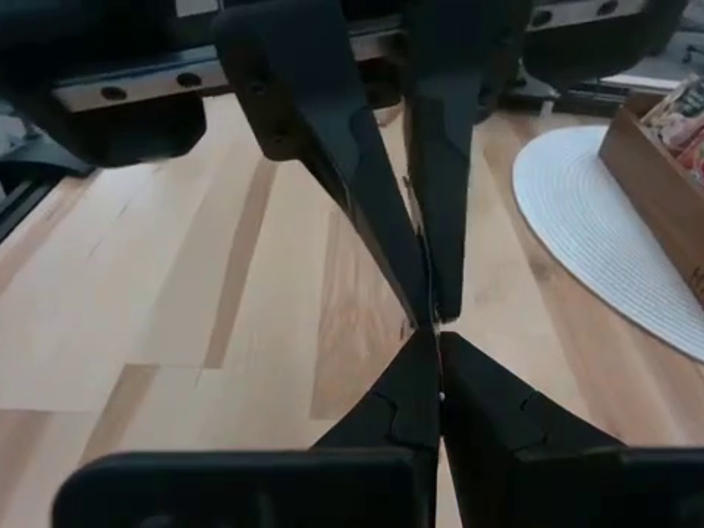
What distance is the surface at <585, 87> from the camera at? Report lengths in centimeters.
53.4 centimeters.
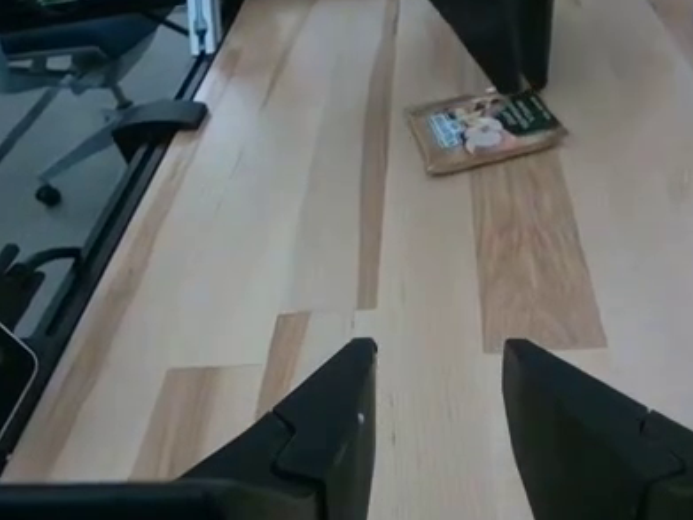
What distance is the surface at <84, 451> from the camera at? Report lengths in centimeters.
22.5 centimeters.
